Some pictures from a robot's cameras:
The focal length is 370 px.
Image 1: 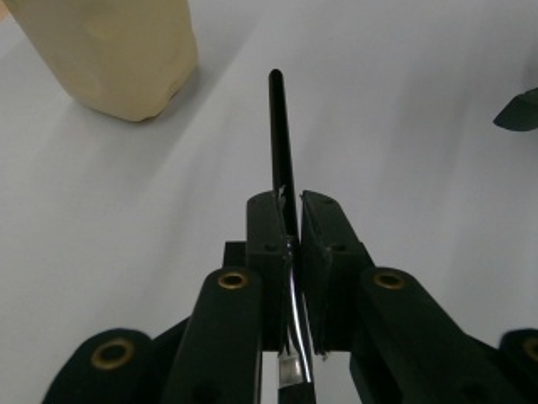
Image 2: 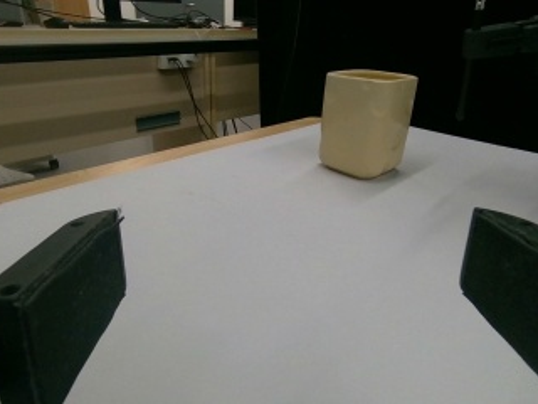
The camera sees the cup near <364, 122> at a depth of 390 millimeters.
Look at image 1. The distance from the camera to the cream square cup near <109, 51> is 196 millimeters.
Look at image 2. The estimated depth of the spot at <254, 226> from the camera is 321 millimeters.
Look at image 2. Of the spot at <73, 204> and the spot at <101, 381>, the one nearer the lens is the spot at <101, 381>.
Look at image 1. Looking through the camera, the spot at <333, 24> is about 298 millimeters away.
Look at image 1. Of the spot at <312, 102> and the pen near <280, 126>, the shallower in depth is the pen near <280, 126>.
